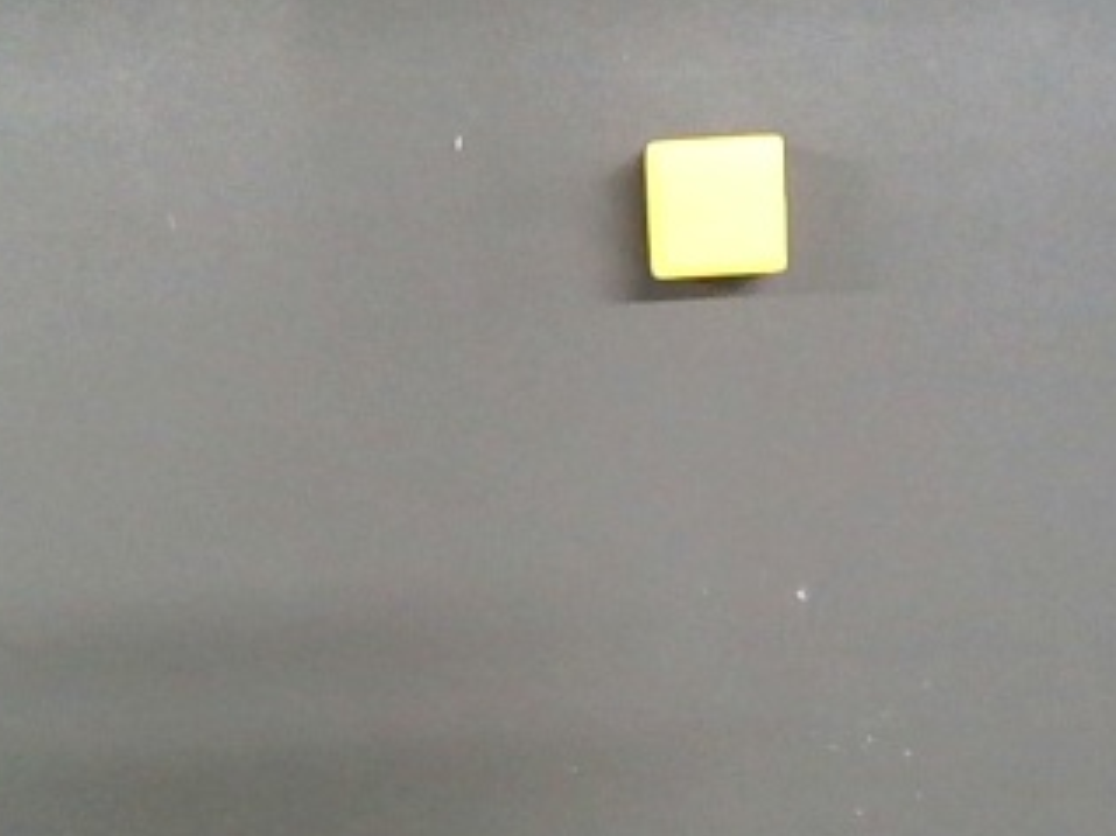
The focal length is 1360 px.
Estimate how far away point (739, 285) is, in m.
0.552
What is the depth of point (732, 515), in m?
0.569
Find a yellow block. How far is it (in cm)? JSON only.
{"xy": [715, 187], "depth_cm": 49.8}
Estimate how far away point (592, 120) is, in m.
0.541
